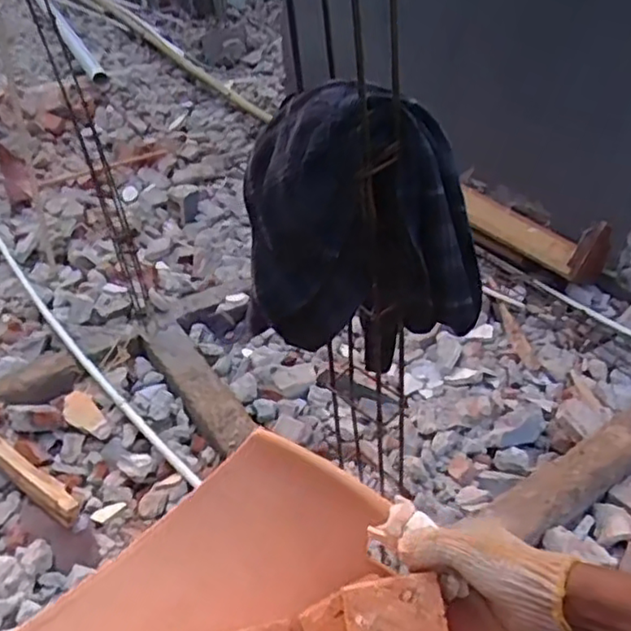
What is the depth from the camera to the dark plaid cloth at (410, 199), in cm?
68.2
